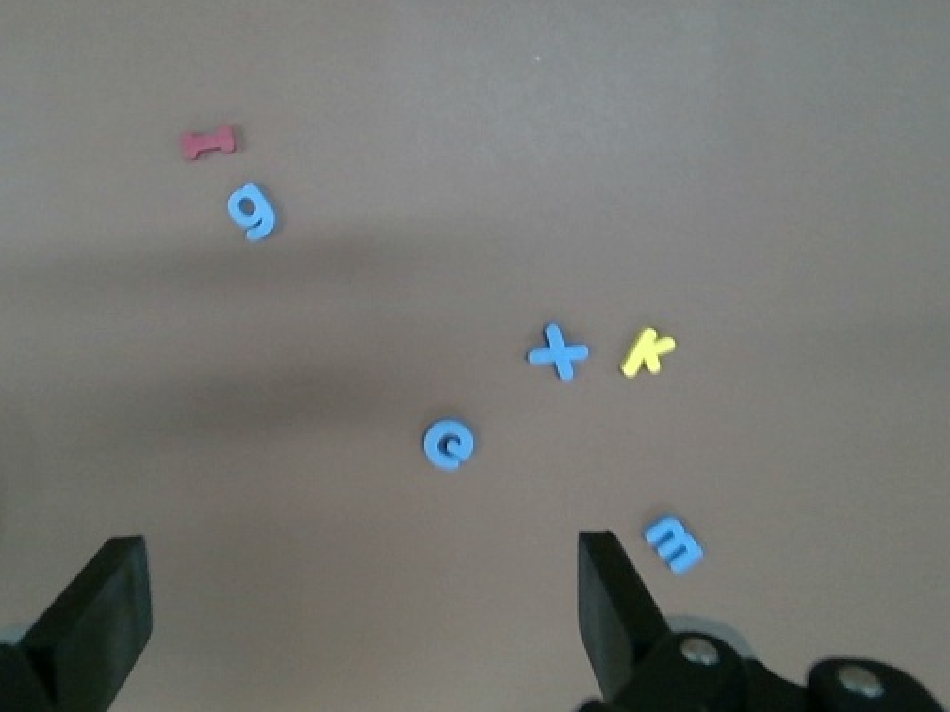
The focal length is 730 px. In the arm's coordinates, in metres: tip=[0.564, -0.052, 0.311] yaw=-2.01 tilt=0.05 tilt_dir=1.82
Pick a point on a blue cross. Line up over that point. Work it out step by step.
Blue cross: at (553, 353)
Where the gripper would land: (410, 301)
Gap right in the picture ≈ 0.091 m
Gap up in the picture ≈ -0.034 m
Picture right, in the arm's axes = (cos(yaw), sin(yaw)) = (cos(-2.01), sin(-2.01)) = (-0.425, -0.905)
Picture up, in the arm's axes = (-sin(yaw), cos(yaw)) = (0.905, -0.425)
Move = gap right × picture right + gap up × picture up = 0.091 × (-0.425, -0.905) + (-0.034) × (0.905, -0.425) = (-0.069, -0.068) m
Target = tip + move = (0.564, -0.052) + (-0.069, -0.068) = (0.495, -0.120) m
Distance to move = √((-0.069)² + (-0.068)²) = 0.097 m
Lined up before the move (within 0.02 m)? 0.097 ≥ 0.02, so no
